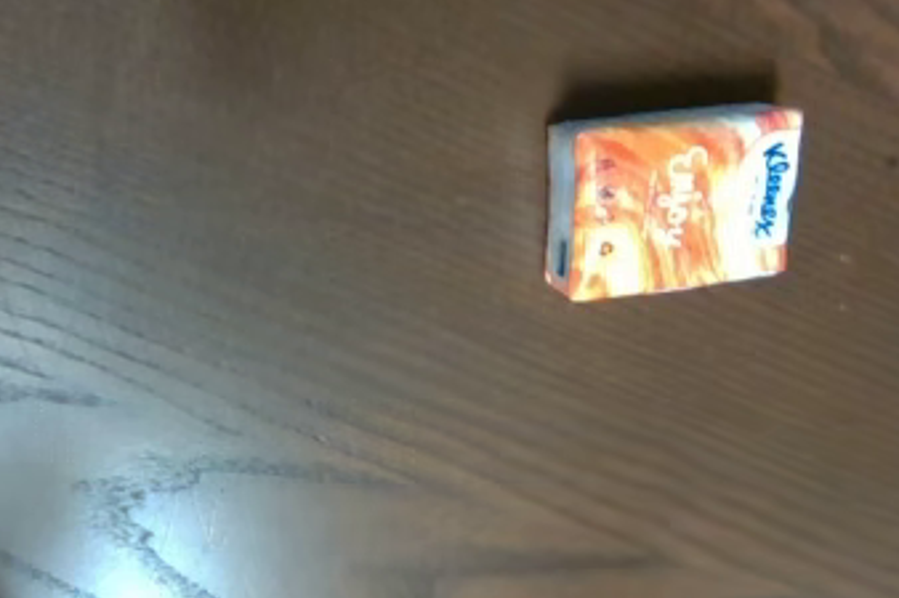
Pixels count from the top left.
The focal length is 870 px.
How long is the orange-red packet? Report lengths in centimeters. Format: JSON
Answer:
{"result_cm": 7.6}
Any idea how wide the orange-red packet is? Report lengths in centimeters. Format: JSON
Answer:
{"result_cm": 5.3}
How far is the orange-red packet from where the picture was taken? Report lengths in centimeters. Format: JSON
Answer:
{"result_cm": 25.7}
